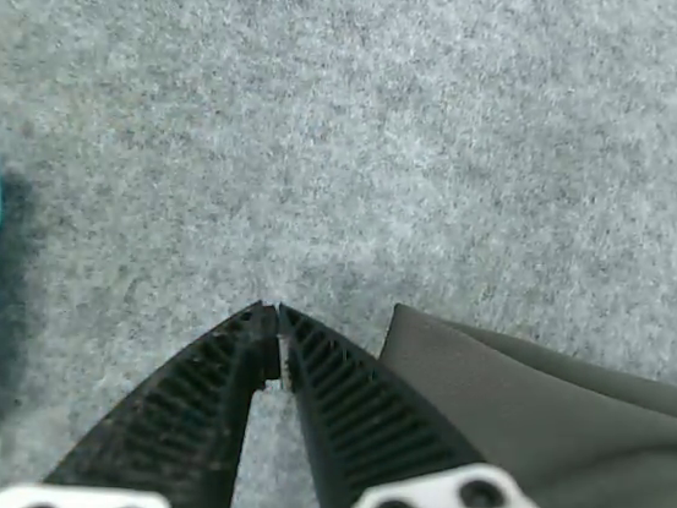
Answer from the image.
Query: What's the range from the camera to point <496, 6>?
Result: Roughly 18cm.
Query: Quick one: depth of point <118, 158>?
Result: It's roughly 15cm from the lens.
Query: I need to know: is point <200, 454> over 7cm from the camera? (yes/no)
Result: yes
Query: How long would a straight line from point <118, 158> to point <200, 454> be?
Result: It's about 9cm.
Query: From this vantage point, how far off is point <579, 160>?
Result: Depth: 19cm.
Query: How far is point <219, 391> from where the picture was taken?
Result: Roughly 10cm.
Query: Give me the range from the camera to point <436, 242>.
Result: 17cm or so.
